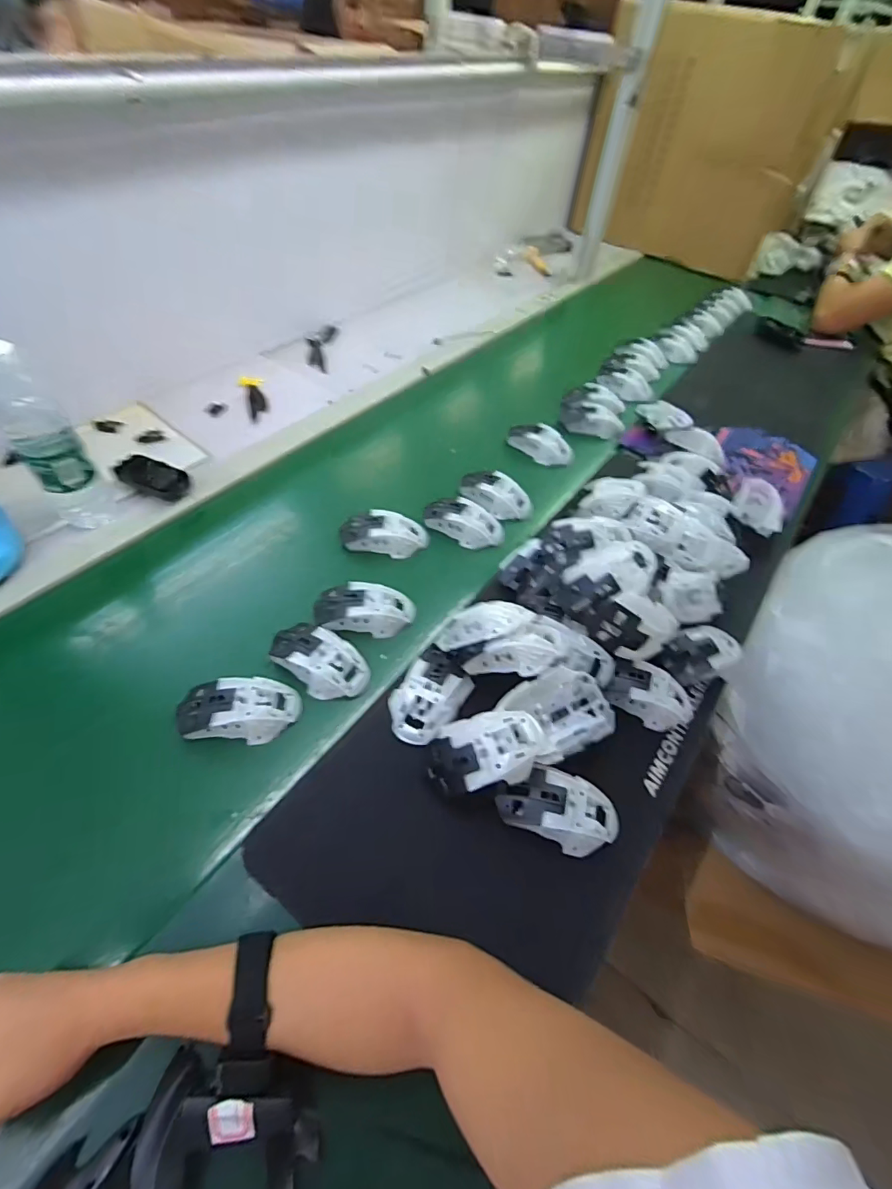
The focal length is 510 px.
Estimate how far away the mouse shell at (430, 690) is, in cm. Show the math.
Edges: (456, 665), (395, 737)
Actual size ≈ 9.9 cm
Size in the image = √((456 − 395)² + (737 − 665)²) = 94 px
Distance from the camera = focal length × actual size / size in the image = 510 × 9.9 / 94 = 53.7 cm
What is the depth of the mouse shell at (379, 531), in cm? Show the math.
Edges: (341, 527), (429, 542)
Actual size ≈ 12.1 cm
Size in the image = √((429 − 341)² + (542 − 527)²) = 89 px
Distance from the camera = focal length × actual size / size in the image = 510 × 12.1 / 89 = 69.3 cm
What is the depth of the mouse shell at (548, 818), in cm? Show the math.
Edges: (503, 789), (611, 843)
Actual size ≈ 11.4 cm
Size in the image = √((611 − 503)² + (843 − 789)²) = 121 px
Distance from the camera = focal length × actual size / size in the image = 510 × 11.4 / 121 = 48.0 cm
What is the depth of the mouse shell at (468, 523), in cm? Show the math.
Edges: (429, 504), (501, 544)
Actual size ≈ 11.4 cm
Size in the image = √((501 − 429)² + (544 − 504)²) = 82 px
Distance from the camera = focal length × actual size / size in the image = 510 × 11.4 / 82 = 70.9 cm
